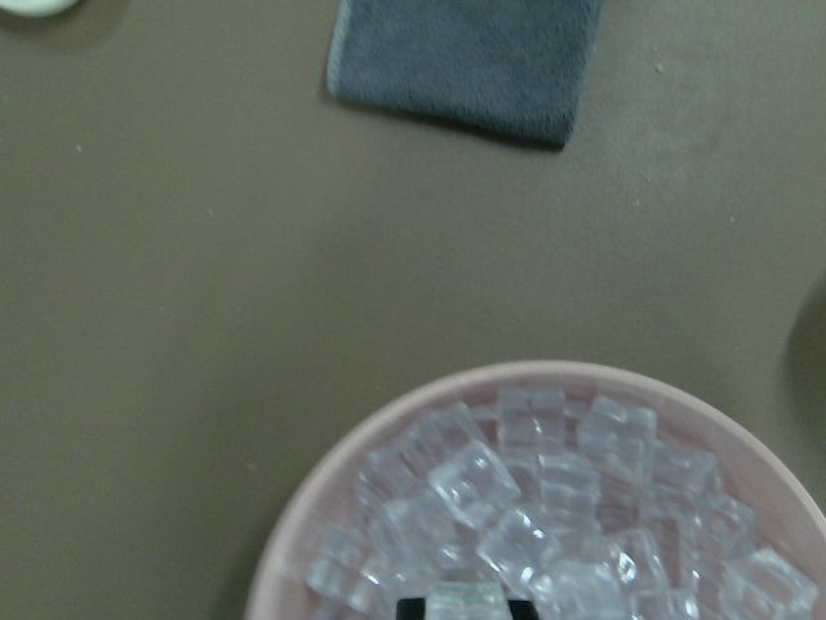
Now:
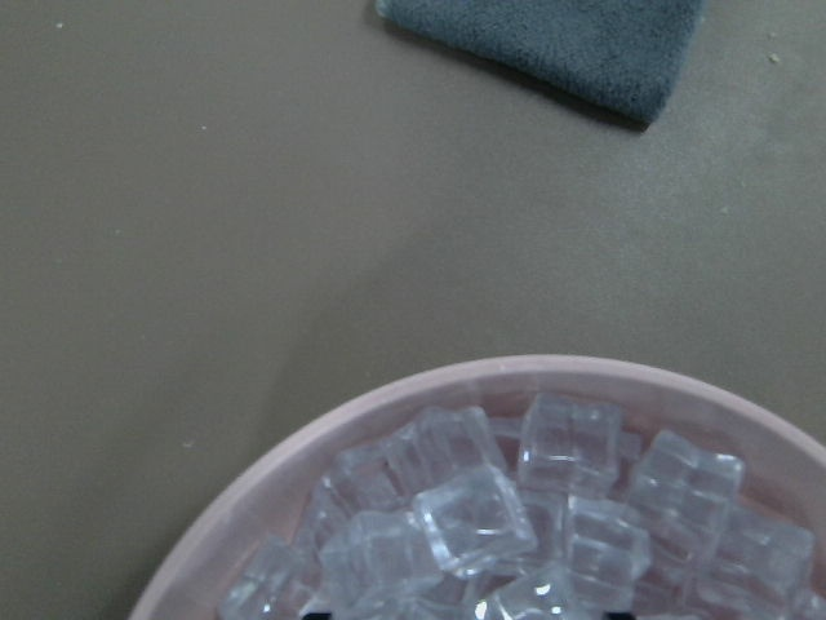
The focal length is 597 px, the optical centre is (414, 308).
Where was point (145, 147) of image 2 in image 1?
[165, 238]
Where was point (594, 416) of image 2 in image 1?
[545, 396]
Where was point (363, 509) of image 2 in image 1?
[392, 492]
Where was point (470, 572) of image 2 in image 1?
[478, 522]
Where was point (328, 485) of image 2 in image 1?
[363, 478]
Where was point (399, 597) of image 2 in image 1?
[432, 547]
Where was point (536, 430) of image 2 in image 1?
[506, 413]
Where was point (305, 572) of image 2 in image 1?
[361, 544]
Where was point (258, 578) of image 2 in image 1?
[329, 554]
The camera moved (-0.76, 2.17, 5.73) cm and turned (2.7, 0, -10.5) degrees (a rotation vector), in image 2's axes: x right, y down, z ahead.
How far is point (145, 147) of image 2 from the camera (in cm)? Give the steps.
Match in image 1: (165, 238)
Lens distortion: small
Corrected for the turn = (165, 238) rotated by (-2.7, 0, 10.5) degrees = (181, 222)
Disparity in y = 222 - 147 = 75 px
Pixels from centre = 222 - 308 = -86 px
Depth = (focal length * move down - pixels from centre * move ahead) / disparity = (597 * 2.17 - (-86) * 5.73) / 75 = (1295.49 - (-492.78)) / 75 = 1788.27 / 75 = 23.8 cm
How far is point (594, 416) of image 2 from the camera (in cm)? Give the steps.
Match in image 1: (545, 396)
Lens distortion: small
Corrected for the turn = (545, 396) rotated by (-2.7, 0, 10.5) degrees = (525, 448)
Disparity in x = 525 - 594 = -69 px
Pixels from centre = 525 - 414 = 111 px
Depth = (focal length * move right - pixels from centre * move ahead) / disparity = (597 * (-0.76) - 111 * 5.73) / (-69) = (-453.72 - 636.03) / (-69) = -1089.75 / (-69) = 15.8 cm
